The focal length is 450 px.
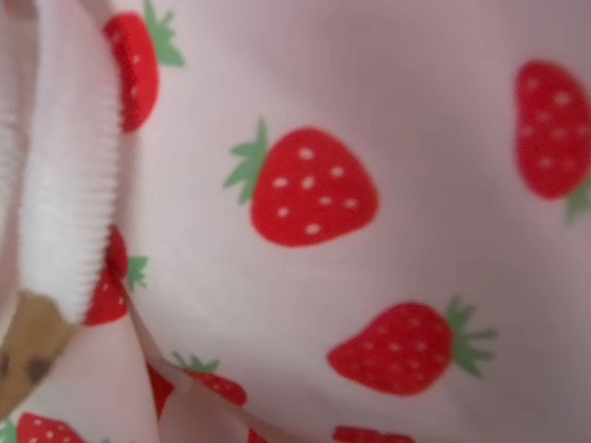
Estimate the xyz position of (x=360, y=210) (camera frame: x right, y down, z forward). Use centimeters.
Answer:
(0.9, -0.2, 7.4)

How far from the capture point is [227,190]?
7.2cm

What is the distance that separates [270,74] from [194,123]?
0.042 feet

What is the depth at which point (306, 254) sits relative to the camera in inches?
3.02

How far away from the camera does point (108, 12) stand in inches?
2.39

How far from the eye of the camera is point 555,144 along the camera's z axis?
0.245 ft

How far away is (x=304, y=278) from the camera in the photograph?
3.10 inches

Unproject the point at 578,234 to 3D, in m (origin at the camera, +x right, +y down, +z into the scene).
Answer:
(0.040, 0.002, 0.080)

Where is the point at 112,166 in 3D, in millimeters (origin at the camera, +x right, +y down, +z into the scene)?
(-28, -8, 64)

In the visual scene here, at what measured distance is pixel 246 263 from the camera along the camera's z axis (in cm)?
7.7

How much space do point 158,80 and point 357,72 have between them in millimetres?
28

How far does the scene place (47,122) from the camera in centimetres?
5.7

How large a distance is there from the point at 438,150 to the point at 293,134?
21 mm

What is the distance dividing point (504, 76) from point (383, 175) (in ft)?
0.062

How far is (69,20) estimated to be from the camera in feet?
0.185

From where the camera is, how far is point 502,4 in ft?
0.222
